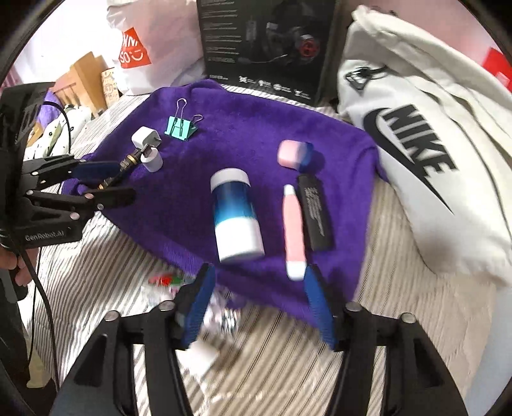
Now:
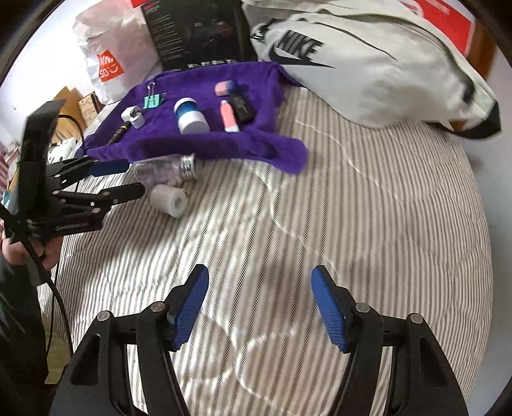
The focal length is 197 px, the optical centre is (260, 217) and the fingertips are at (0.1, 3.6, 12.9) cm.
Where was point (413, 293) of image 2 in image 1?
out of view
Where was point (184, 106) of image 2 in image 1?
[230, 191]
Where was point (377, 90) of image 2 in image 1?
[475, 266]
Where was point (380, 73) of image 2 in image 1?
[490, 256]
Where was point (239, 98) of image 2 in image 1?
[313, 194]
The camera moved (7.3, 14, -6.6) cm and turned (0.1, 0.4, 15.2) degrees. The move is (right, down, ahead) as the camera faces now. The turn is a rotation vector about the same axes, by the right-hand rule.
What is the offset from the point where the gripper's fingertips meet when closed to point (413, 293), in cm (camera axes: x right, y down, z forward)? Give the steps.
In image 1: out of view, so can't triangulate
Estimated depth ≈ 13.8 cm
Right of the camera ≈ 14.9 cm
Down from the camera ≈ 7.4 cm
Offset = (right, down, depth) − fingertips = (14.9, 7.4, 13.8) − (0.1, 3.6, 12.9) = (14.8, 3.8, 0.9) cm
If I closed now, would that point be between the fingertips? no
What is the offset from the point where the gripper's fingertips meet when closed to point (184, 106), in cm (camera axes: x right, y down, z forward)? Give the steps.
In image 1: (230, 191)
Lens distortion: too large to triangulate
Estimated depth ≈ 22.3 cm
Right of the camera ≈ -10.3 cm
Down from the camera ≈ -15.2 cm
Offset = (right, down, depth) − fingertips = (-10.3, -15.2, 22.3) − (0.1, 3.6, 12.9) = (-10.4, -18.8, 9.4) cm
If I closed now, would that point be between the fingertips? no
